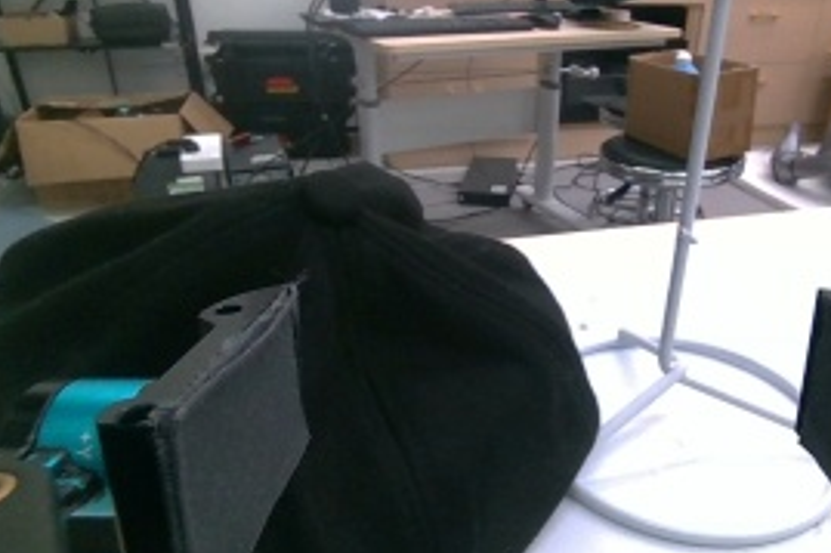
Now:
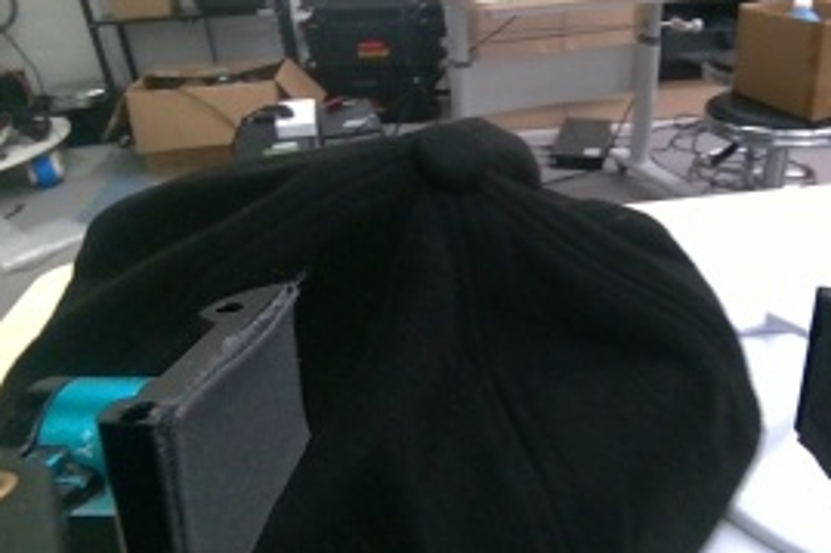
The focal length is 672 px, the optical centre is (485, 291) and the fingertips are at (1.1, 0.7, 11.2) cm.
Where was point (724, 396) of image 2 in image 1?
[559, 391]
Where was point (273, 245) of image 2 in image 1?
[180, 271]
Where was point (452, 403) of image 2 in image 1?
[332, 398]
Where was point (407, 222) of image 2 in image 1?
[295, 252]
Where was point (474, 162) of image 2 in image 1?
[352, 201]
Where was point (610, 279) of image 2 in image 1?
[466, 298]
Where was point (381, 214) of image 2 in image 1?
[273, 245]
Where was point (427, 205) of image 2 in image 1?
[312, 237]
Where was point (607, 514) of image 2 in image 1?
[458, 484]
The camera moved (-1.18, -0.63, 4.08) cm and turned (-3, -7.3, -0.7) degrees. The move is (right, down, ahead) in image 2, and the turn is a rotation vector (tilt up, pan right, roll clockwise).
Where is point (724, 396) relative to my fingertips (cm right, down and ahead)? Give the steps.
In image 1: (559, 391)
Lens distortion: small
Corrected for the turn = (559, 391) rotated by (3, 7.3, 0.7) degrees = (646, 359)
Parallax in x = 646 − 724 = -78 px
Pixels from centre = 646 − 485 = 161 px
Depth = (focal length × move right − pixels from centre × move ahead) / parallax = (672 × (-1.18) − 161 × 4.08) / (-78) = (-792.96 − 656.88) / (-78) = -1449.84 / (-78) = 18.6 cm
Right of the camera = (x − centre x) × depth / focal length = (724 − 485) × 18.6 / 672 = 6.6 cm
Down from the camera = (y − centre y) × depth / focal length = (396 − 291) × 18.6 / 672 = 2.9 cm
From the fingertips = (right, down, depth) − fingertips = (6.6, 2.9, 18.6) − (1.1, 0.7, 11.2) = (5.5, 2.2, 7.4) cm
Would the fingertips close on that exact spot? no
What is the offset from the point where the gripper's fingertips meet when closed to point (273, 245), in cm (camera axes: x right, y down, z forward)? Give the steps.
In image 1: (180, 271)
Lens distortion: small, but there's too little parallax to triangulate reliably
Estimated depth ≈ 16.8 cm
Right of the camera = (x − centre x) × depth / focal length = (273 − 485) × 16.8 / 672 = -5.3 cm
Down from the camera = (y − centre y) × depth / focal length = (245 − 291) × 16.8 / 672 = -1.2 cm
From the fingertips = (right, down, depth) − fingertips = (-5.3, -1.2, 16.8) − (1.1, 0.7, 11.2) = (-6.4, -1.9, 5.6) cm
Would the fingertips close on that exact spot? no
